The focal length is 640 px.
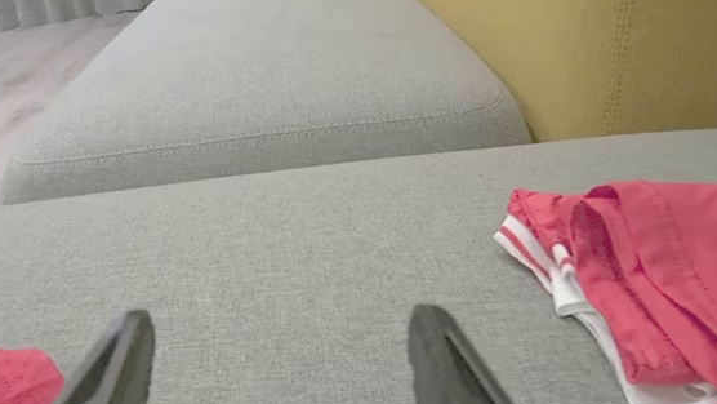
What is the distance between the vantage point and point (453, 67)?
2.333 ft

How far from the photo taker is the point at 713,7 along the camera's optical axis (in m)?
0.558

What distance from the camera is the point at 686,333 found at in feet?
0.708

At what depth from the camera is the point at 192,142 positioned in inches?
24.44

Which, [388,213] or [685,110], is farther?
[685,110]

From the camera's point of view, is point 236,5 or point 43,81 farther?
point 43,81

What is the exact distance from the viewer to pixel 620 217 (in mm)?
251

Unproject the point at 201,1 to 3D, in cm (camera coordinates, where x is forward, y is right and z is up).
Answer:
(116.4, -28.4, 35.8)

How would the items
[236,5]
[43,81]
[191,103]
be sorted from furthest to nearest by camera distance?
[43,81] → [236,5] → [191,103]

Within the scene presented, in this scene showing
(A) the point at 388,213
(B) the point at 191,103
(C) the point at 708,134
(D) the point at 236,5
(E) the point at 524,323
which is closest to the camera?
(E) the point at 524,323

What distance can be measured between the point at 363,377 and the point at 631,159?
26.3cm

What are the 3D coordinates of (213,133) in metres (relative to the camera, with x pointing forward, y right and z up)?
(0.625, -0.143, 0.067)

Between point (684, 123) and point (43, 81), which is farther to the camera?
point (43, 81)

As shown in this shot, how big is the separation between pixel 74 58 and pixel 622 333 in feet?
9.224

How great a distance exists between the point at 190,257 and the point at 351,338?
108 mm

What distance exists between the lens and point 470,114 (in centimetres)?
65.0

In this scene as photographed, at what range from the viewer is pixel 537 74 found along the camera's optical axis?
69.4cm

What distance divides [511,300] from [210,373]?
12.7cm

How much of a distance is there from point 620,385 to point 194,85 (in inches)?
22.57

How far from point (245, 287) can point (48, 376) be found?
0.096 m

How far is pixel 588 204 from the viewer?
0.851ft

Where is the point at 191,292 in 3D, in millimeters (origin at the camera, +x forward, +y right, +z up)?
(284, -77, -41)

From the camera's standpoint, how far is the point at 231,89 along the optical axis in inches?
26.80
